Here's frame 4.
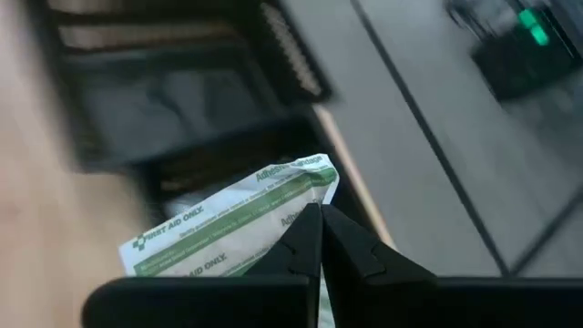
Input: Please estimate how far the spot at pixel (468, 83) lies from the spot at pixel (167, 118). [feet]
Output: Roughly 7.2 ft.
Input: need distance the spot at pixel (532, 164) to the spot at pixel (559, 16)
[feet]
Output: Roughly 2.9 ft.
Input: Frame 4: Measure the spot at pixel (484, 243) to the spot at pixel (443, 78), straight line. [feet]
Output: Roughly 3.3 ft.
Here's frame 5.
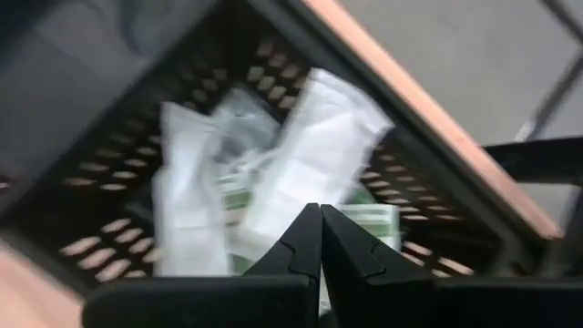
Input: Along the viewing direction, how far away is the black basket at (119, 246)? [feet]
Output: Roughly 0.4 ft.
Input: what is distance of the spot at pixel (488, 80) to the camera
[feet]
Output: Roughly 3.6 ft.
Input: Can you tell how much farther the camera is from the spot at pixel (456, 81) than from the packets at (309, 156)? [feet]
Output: Roughly 3.1 ft.
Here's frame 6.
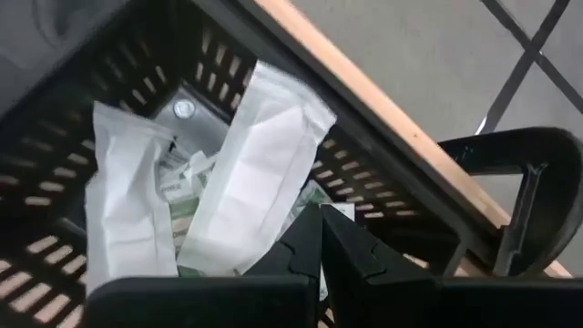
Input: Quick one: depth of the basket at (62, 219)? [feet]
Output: Roughly 0.4 ft.
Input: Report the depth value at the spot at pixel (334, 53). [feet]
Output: Roughly 0.6 ft.
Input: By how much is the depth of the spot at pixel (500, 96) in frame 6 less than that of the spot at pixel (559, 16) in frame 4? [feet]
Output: 1.6 ft.
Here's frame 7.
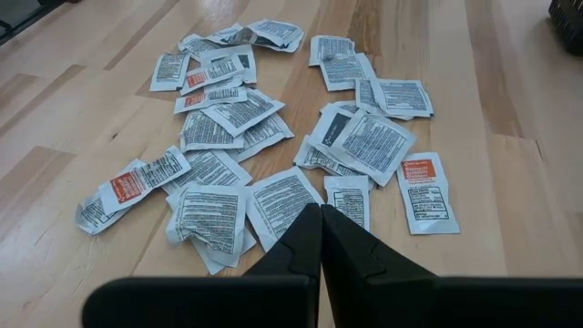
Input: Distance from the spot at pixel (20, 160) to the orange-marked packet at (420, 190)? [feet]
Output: Roughly 1.0 ft.
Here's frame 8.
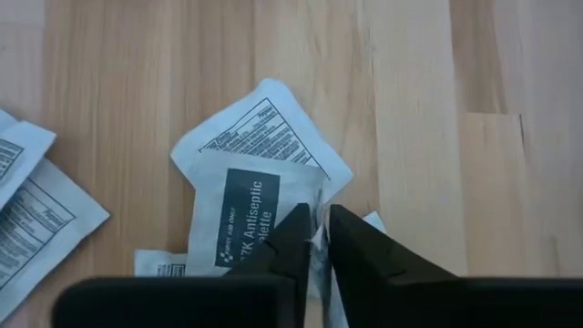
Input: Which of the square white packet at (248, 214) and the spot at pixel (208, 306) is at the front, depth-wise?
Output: The spot at pixel (208, 306).
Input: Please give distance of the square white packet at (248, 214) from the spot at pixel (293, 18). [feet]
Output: Roughly 0.3 ft.
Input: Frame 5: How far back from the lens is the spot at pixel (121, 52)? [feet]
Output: Roughly 0.5 ft.
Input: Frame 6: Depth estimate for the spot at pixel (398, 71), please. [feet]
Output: Roughly 3.6 ft.
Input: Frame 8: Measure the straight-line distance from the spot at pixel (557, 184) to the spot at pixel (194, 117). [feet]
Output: Roughly 0.6 ft.
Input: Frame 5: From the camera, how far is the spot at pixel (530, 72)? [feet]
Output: Roughly 3.7 ft.
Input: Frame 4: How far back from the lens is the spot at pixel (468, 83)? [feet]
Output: Roughly 6.3 ft.
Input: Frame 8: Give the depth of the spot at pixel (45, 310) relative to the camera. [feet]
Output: Roughly 0.3 ft.
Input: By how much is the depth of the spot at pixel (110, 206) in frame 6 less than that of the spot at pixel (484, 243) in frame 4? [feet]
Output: 4.4 ft.
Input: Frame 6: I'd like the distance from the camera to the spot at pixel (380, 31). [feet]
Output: Roughly 3.6 ft.
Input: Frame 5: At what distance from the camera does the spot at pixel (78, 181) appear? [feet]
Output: Roughly 0.3 ft.
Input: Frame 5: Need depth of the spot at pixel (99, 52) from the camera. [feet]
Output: Roughly 0.5 ft.
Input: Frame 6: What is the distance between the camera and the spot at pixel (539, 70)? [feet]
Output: Roughly 4.3 ft.
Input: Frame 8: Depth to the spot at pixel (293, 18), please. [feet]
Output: Roughly 0.4 ft.
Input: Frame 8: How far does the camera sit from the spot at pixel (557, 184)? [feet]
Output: Roughly 0.5 ft.
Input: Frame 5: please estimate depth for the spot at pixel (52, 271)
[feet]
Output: Roughly 0.3 ft.
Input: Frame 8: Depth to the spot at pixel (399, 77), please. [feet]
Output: Roughly 0.5 ft.
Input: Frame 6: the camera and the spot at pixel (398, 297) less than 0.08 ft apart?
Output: No.
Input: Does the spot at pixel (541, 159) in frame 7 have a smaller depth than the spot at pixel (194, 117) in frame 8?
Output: No.
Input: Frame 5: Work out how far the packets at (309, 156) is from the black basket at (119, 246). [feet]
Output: Roughly 0.3 ft.
